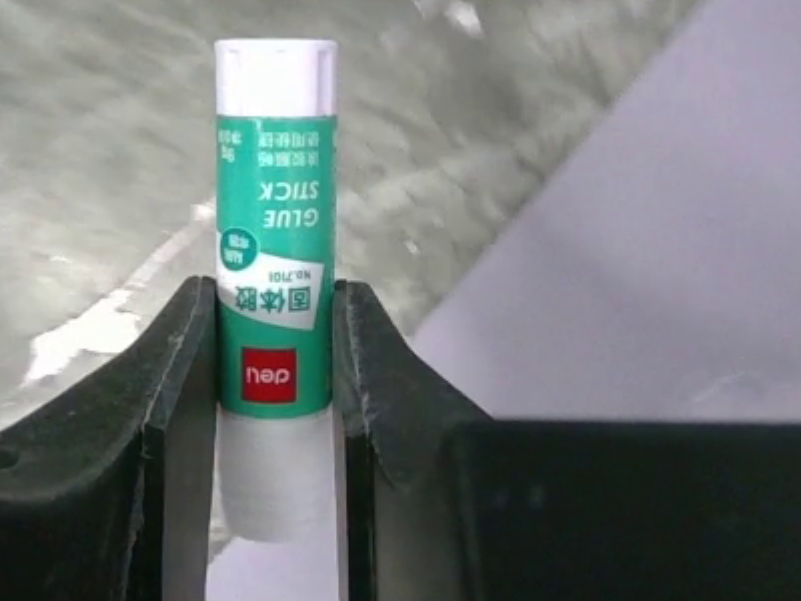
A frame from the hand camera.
Sanity check: how long is the glue stick at <275, 75> really, in centimetres? Roughly is fine. Tell me briefly.
Roughly 8 cm.
Sanity check: how long is the green label at <275, 201> really, in centimetres? Roughly is fine. Tell me briefly.
Roughly 5 cm.
